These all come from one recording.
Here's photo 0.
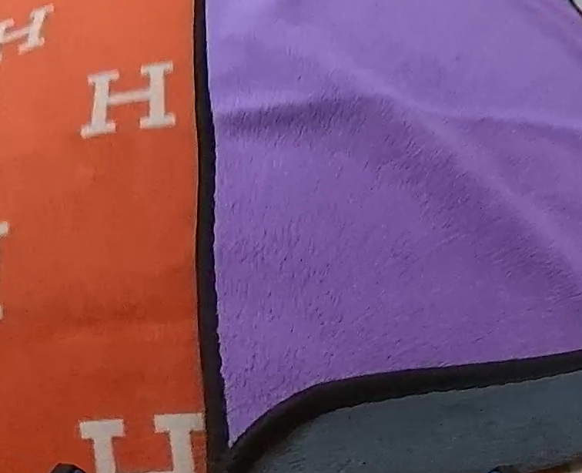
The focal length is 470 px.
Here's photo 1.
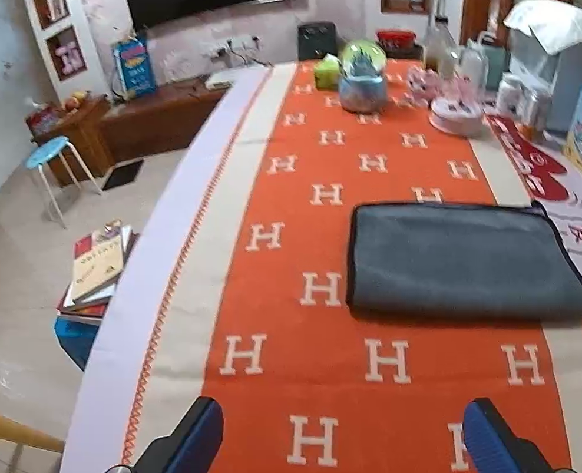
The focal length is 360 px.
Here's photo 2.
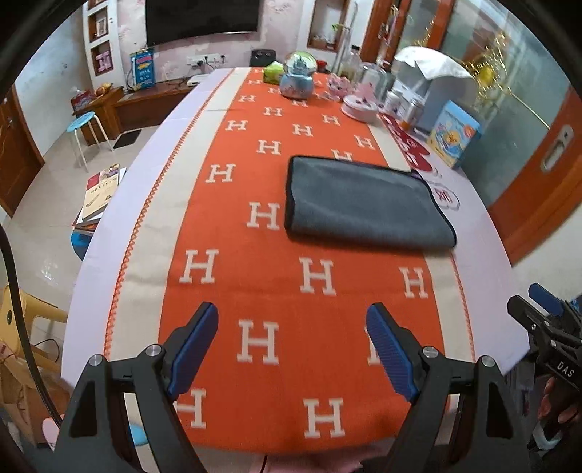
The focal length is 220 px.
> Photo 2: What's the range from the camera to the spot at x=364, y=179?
about 37.8 centimeters
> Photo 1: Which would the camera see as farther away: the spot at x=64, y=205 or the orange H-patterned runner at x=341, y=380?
the spot at x=64, y=205
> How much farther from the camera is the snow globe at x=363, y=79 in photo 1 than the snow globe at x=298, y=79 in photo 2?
17.6 centimeters
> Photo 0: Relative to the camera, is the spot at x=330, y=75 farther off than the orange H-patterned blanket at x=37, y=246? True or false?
true
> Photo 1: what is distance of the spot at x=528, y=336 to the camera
about 32.6 centimeters
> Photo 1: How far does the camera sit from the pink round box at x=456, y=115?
about 61.2 centimeters
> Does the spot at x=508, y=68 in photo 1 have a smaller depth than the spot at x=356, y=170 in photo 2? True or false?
false
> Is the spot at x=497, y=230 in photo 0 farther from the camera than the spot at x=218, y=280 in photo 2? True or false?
false
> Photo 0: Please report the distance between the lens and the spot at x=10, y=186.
about 19.3 centimeters
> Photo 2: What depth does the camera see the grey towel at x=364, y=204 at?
about 34.3 centimeters
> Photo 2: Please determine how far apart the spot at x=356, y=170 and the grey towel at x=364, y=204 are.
about 8.4 centimeters
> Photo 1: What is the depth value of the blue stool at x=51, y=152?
about 178.8 centimeters
